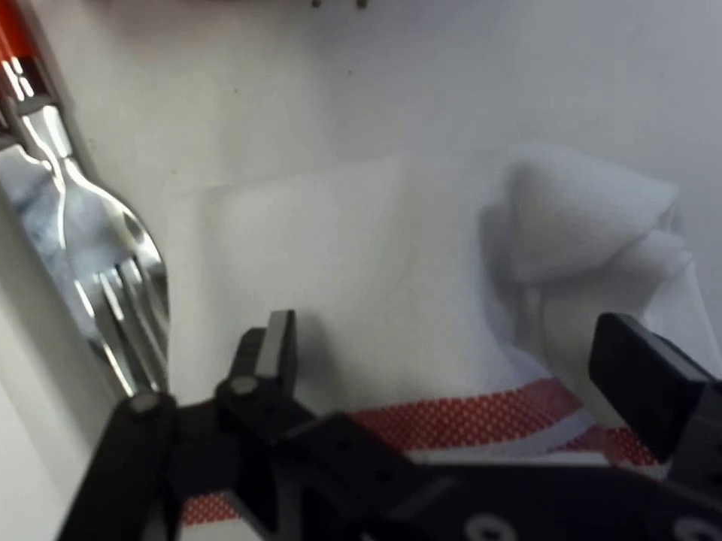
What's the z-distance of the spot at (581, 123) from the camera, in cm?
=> ~18.1 cm.
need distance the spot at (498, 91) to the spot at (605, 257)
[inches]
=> ~2.5 in.
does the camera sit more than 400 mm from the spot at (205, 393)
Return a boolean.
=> False
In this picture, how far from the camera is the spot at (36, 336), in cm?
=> ~15.9 cm.
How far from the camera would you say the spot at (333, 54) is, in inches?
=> ~6.9 in.
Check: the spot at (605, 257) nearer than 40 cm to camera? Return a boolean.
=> True
